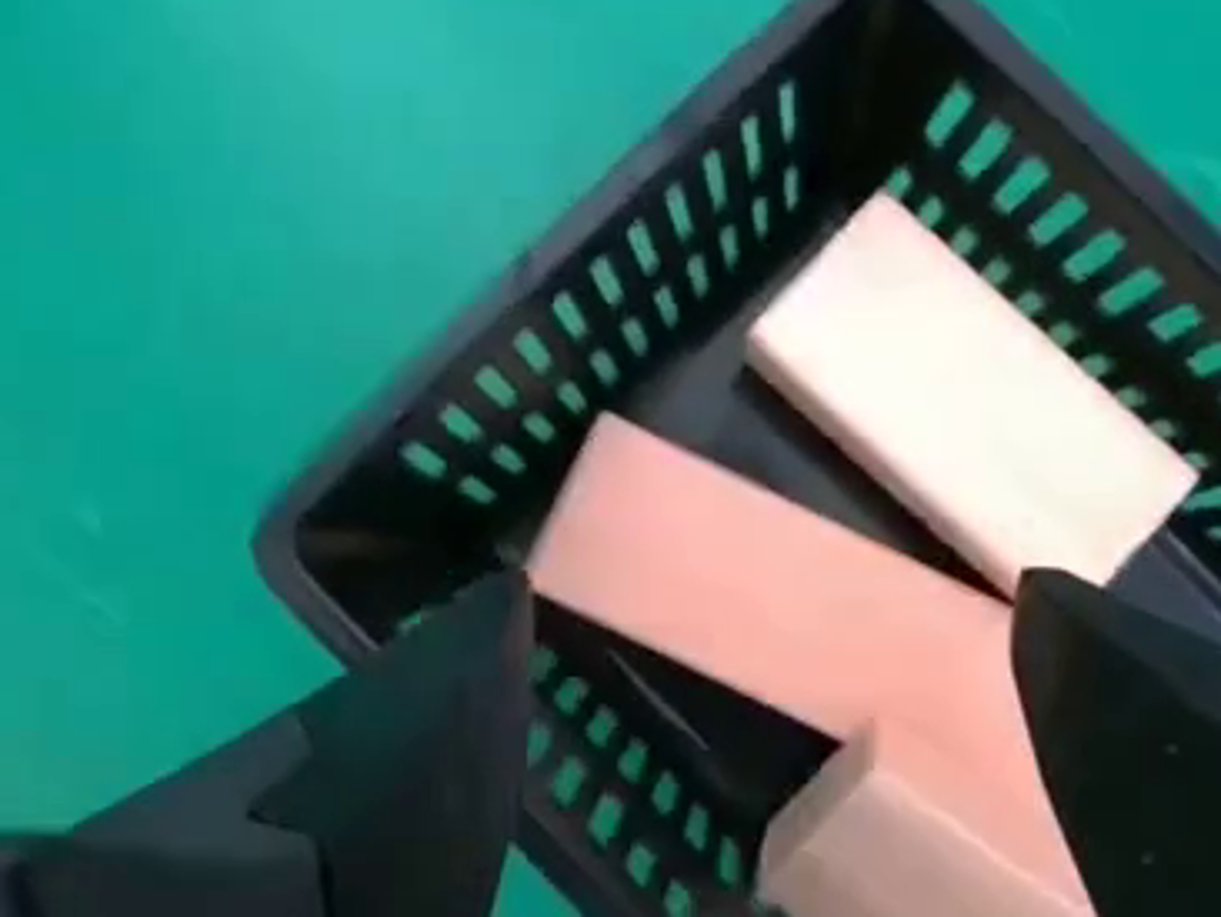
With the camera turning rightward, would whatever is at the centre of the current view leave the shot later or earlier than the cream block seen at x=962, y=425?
earlier
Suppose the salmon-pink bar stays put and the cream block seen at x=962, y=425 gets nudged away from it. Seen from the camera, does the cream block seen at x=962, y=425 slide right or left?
right
